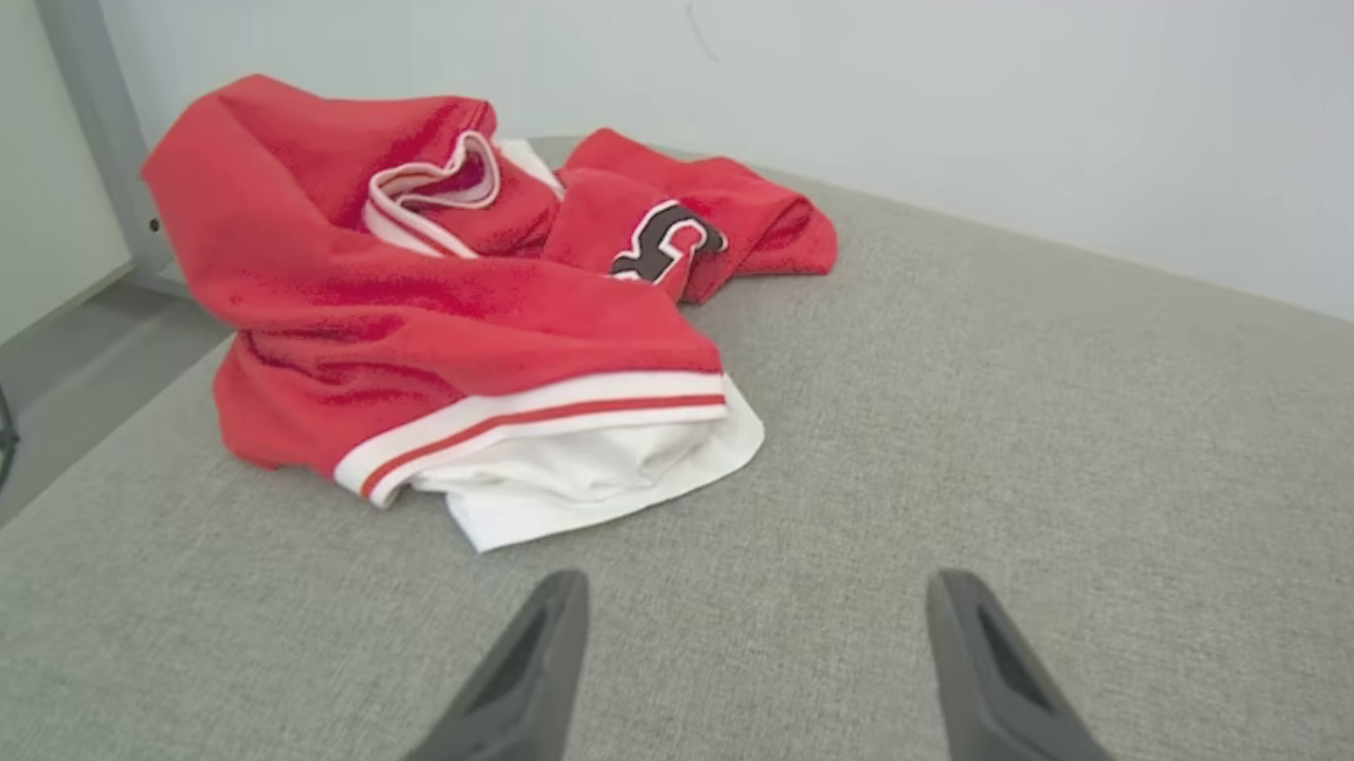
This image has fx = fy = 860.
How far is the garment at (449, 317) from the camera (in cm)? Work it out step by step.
Physical size ≈ 19.0 cm
Opposite edges: (177, 251), (732, 386)
Size in pixels = √((732 − 177)² + (386 − 251)²) = 571 px
Depth = focal length × physical size / size in pixels = 860 × 19.0 / 571 = 28.6 cm
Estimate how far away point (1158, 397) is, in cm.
35.2
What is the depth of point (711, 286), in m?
0.357
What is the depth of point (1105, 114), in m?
0.575
